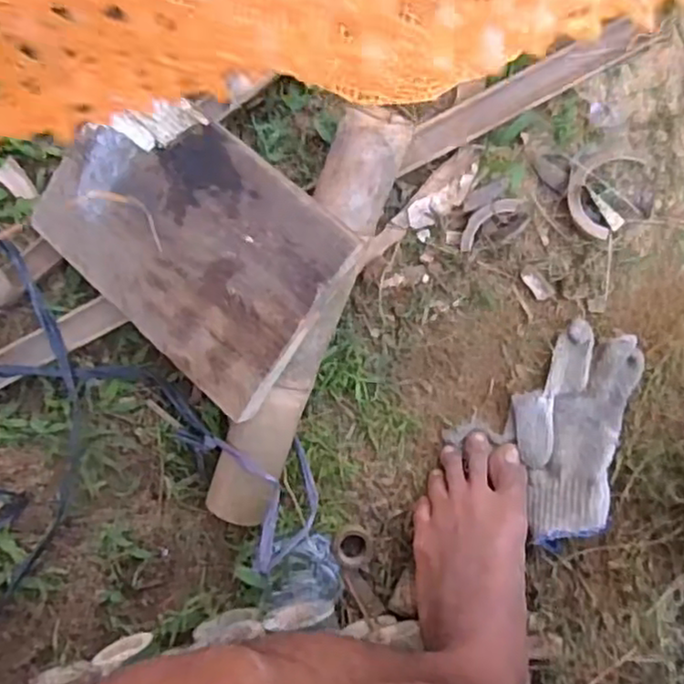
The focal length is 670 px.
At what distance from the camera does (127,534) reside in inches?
26.61

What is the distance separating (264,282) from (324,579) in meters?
0.27

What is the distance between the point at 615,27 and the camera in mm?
562

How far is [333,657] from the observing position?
0.26 m

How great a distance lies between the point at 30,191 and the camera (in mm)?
672

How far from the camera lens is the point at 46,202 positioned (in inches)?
24.72

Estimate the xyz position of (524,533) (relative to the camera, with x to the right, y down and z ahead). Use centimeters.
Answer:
(15.0, 15.8, 54.8)

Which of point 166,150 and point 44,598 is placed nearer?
point 166,150

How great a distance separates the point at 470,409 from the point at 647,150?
0.27 metres

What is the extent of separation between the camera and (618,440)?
583 millimetres

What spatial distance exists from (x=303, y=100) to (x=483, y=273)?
238 millimetres

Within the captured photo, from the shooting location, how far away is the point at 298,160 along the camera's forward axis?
632mm

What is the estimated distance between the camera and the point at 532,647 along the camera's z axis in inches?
23.31

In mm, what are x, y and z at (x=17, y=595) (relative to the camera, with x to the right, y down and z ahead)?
(-332, 259, 682)

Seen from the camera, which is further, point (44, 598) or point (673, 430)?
point (44, 598)

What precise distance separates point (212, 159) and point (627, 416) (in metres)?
0.42

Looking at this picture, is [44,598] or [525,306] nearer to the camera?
[525,306]

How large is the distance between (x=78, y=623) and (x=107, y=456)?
0.594 feet

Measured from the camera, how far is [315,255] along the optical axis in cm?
51.8

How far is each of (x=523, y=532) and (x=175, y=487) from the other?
0.32 m

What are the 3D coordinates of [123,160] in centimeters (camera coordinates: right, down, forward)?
(-19.4, -16.1, 59.2)
